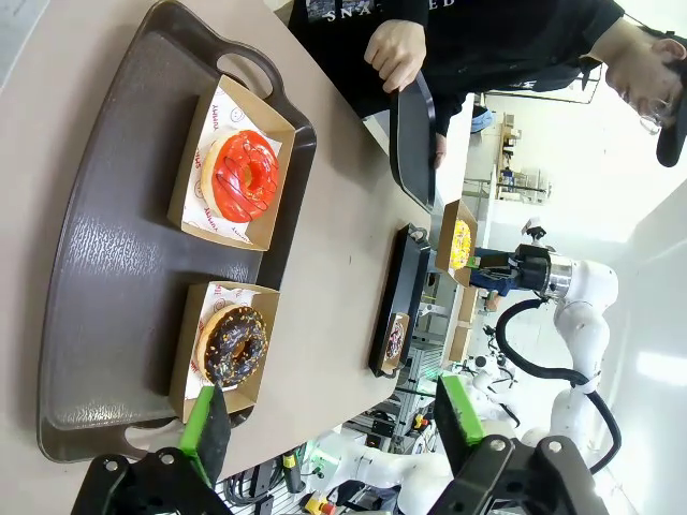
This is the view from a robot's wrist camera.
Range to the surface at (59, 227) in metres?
0.24 meters
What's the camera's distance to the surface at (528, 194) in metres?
4.48 meters
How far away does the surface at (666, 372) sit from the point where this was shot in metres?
2.57 meters
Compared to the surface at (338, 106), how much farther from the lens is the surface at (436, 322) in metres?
2.53 meters
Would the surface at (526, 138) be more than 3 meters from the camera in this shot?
yes
